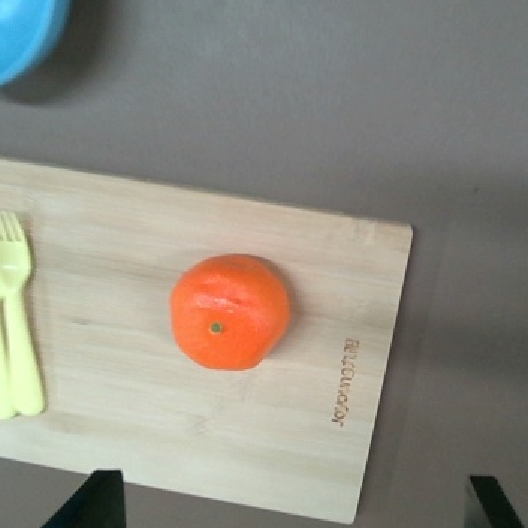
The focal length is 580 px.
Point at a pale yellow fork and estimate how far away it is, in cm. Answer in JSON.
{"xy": [14, 255], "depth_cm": 40.2}
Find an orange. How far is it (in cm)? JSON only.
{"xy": [229, 304], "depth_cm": 34.8}
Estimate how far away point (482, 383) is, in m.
0.424
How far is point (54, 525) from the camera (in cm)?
12.1
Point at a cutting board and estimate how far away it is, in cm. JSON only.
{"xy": [272, 437], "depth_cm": 43.7}
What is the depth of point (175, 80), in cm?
37.6
